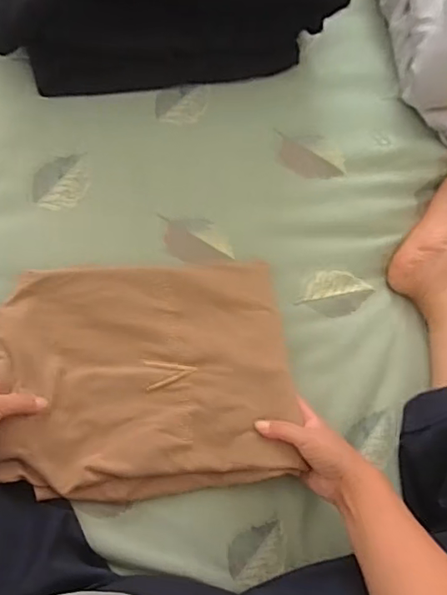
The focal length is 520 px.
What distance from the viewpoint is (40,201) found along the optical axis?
63.2 cm

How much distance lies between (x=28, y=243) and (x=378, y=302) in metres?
0.429

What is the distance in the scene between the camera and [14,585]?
42.2 centimetres

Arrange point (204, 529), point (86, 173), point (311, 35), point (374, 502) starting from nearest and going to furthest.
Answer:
point (374, 502)
point (204, 529)
point (86, 173)
point (311, 35)

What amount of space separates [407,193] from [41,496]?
0.577 metres

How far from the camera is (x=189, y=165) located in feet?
2.249

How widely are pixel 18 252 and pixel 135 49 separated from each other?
1.014 feet

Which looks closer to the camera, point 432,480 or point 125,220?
point 432,480

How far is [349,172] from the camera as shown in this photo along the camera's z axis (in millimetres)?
723

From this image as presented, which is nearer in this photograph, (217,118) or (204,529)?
(204,529)

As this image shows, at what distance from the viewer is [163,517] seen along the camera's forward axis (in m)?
0.543

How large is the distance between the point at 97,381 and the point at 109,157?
10.95 inches

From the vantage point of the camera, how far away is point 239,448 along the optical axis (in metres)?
0.556

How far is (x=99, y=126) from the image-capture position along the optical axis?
67.9cm

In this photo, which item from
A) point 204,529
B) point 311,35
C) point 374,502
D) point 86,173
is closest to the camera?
point 374,502

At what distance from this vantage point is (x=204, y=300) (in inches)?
23.56

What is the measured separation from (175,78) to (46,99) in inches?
7.18

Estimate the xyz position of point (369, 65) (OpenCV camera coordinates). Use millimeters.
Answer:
(176, -284, 771)

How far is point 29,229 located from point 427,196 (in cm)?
49.9

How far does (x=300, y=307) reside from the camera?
0.661 m

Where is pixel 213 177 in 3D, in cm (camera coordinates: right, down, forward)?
(-1.8, -14.1, 68.7)

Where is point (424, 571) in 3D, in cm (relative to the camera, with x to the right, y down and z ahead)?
(15.9, 22.1, 41.9)
